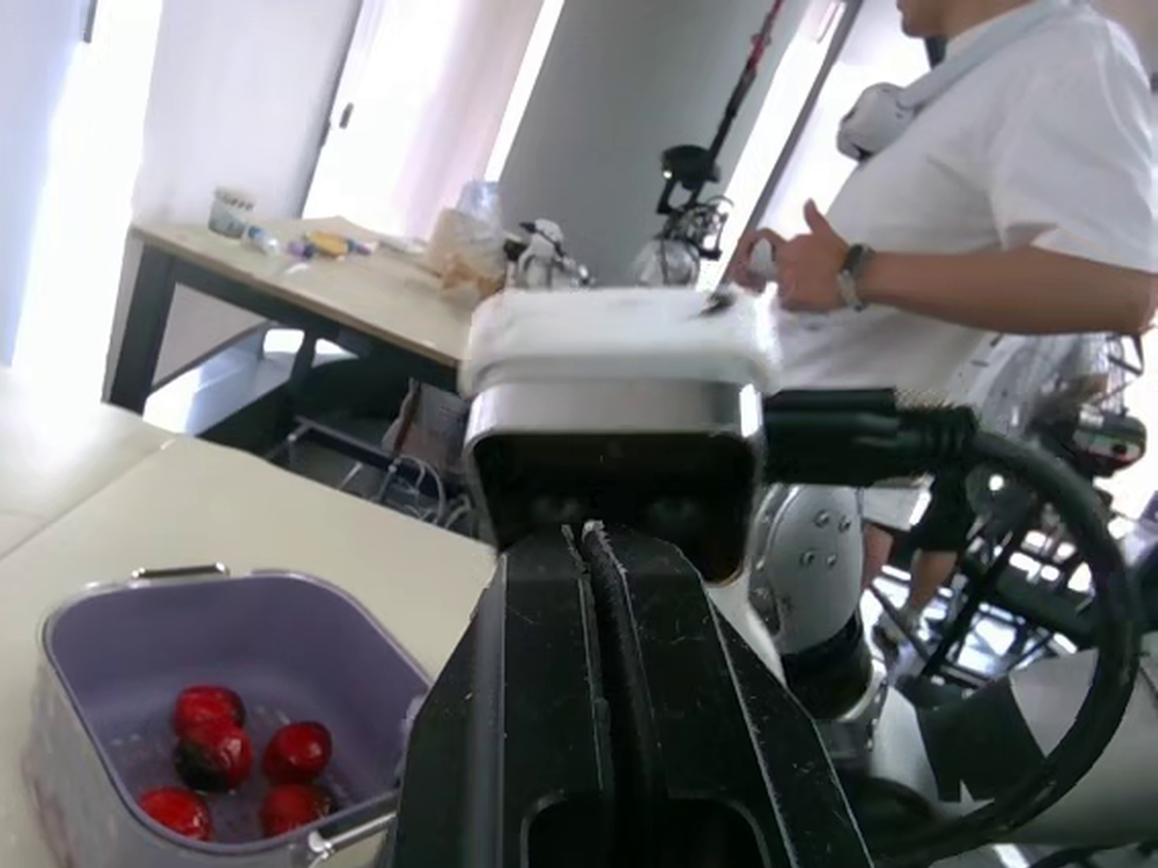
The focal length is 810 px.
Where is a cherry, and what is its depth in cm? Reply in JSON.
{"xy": [297, 754], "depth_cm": 35.2}
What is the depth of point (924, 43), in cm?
100.6
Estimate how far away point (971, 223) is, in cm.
89.7
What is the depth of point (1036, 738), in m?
0.29
